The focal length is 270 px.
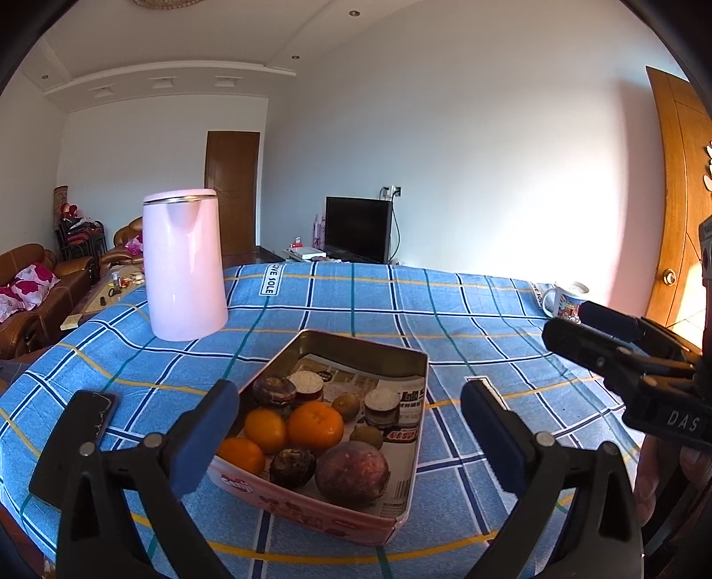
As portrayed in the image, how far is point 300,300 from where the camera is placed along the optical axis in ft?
1.60

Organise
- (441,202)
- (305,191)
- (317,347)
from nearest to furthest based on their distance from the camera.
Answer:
(317,347) → (441,202) → (305,191)

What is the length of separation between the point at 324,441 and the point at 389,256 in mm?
1830

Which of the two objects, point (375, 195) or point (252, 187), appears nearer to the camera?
point (375, 195)

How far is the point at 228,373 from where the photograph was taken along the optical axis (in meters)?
0.29

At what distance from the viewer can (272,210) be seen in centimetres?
379.0

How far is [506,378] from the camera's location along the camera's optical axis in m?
0.32

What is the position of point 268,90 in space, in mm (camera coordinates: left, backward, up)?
(1245, -3140, 3344)

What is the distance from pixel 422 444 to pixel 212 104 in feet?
15.76

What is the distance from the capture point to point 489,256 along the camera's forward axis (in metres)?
1.34

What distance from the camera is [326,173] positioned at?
2.49 metres

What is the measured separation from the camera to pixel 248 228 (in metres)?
4.25

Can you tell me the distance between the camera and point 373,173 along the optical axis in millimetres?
1965

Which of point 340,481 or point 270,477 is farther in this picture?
point 270,477

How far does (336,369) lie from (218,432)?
0.794 feet

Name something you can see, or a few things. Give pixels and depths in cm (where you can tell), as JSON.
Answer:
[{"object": "tall pink kettle", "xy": [185, 267], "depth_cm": 32.6}, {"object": "blue checked tablecloth", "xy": [444, 312], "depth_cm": 50.1}, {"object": "pink tin", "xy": [402, 370], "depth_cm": 30.5}, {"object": "large dark purple fruit", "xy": [352, 472], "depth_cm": 14.6}, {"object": "dark phone", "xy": [76, 441]}]

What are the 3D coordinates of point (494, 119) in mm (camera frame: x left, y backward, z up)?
(-808, -1080, 1025)

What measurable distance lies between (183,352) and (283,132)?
385.7 cm
